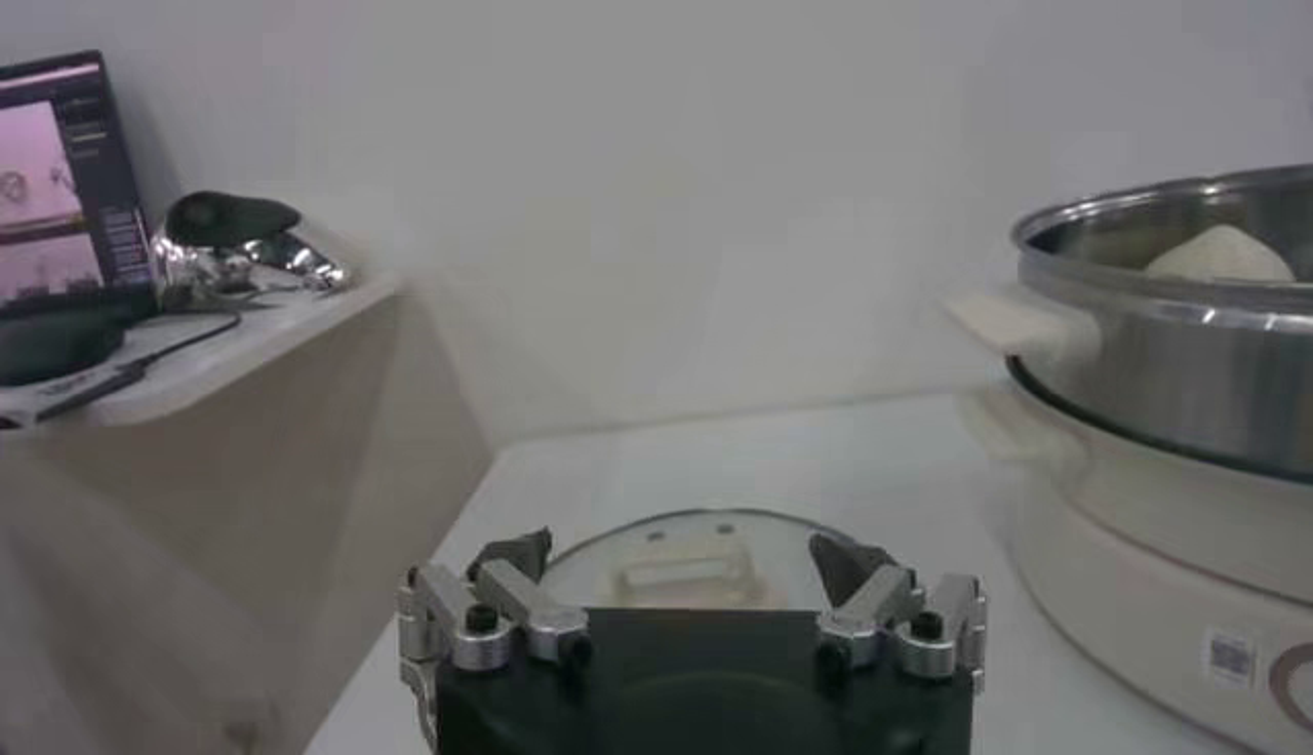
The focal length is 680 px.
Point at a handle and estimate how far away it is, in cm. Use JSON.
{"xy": [1032, 329], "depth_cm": 31.1}
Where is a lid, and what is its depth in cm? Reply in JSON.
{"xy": [686, 559], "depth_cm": 41.6}
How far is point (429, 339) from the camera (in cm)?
73.9
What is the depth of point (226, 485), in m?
0.840
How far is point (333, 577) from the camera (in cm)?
87.3
